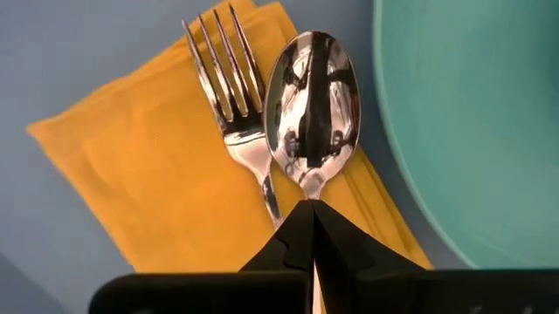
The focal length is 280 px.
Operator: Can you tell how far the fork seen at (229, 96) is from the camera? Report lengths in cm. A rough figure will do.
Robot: About 12 centimetres
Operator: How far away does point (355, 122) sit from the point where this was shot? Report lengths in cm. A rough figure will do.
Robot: About 12 centimetres
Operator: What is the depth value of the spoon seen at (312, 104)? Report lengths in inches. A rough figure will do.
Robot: About 5 inches
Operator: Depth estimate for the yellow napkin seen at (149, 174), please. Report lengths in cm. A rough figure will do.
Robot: About 13 centimetres
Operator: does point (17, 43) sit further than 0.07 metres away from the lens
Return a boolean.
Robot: True
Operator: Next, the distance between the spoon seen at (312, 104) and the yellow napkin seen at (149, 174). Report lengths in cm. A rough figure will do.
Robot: About 8 centimetres
